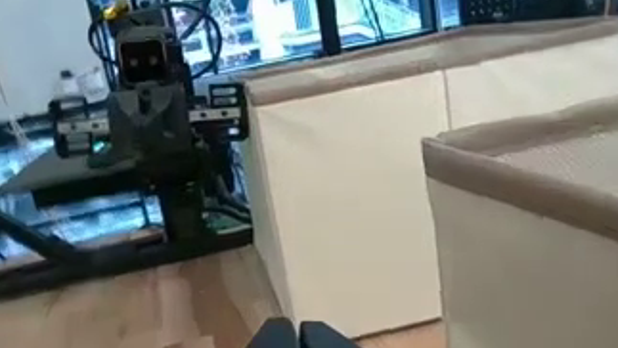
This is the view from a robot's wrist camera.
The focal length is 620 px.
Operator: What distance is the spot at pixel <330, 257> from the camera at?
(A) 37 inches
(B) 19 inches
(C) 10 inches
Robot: B
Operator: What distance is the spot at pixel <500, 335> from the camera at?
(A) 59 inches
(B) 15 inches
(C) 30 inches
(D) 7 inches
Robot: D
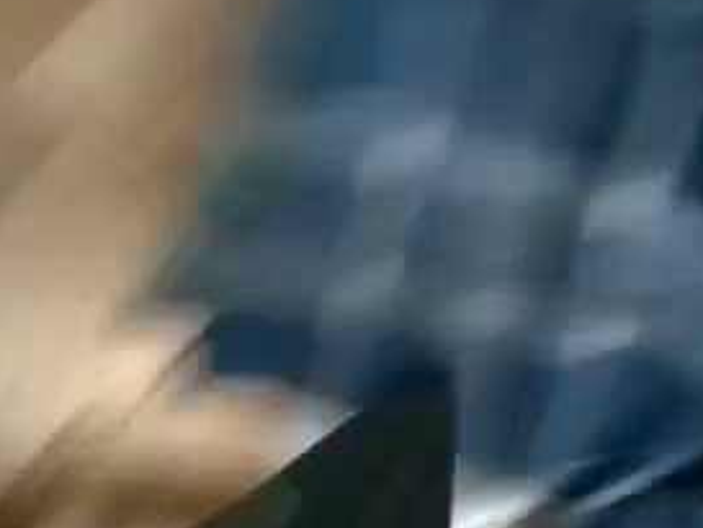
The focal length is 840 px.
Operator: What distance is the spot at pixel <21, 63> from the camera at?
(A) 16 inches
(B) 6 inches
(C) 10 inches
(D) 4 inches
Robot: B
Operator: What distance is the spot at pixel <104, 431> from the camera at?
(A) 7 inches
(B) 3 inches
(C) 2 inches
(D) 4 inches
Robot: A
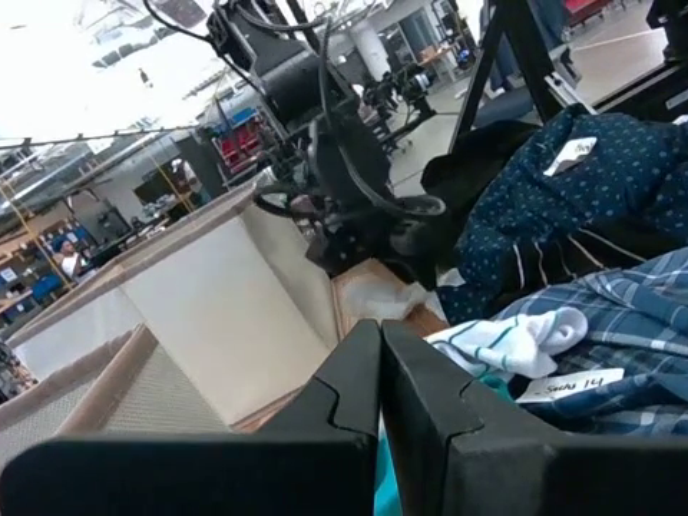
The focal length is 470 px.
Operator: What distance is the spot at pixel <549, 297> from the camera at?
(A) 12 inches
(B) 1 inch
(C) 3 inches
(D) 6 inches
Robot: A
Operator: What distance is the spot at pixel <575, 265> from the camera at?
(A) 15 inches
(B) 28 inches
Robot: A
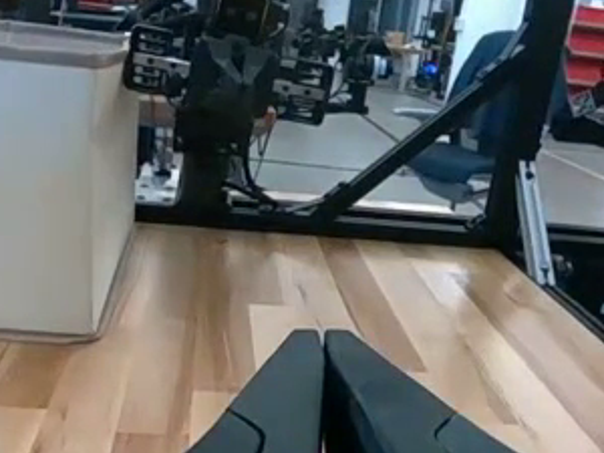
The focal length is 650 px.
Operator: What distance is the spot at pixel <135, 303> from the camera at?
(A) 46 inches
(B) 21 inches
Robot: B
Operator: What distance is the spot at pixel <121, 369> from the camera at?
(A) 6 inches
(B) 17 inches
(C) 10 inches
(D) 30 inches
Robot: B
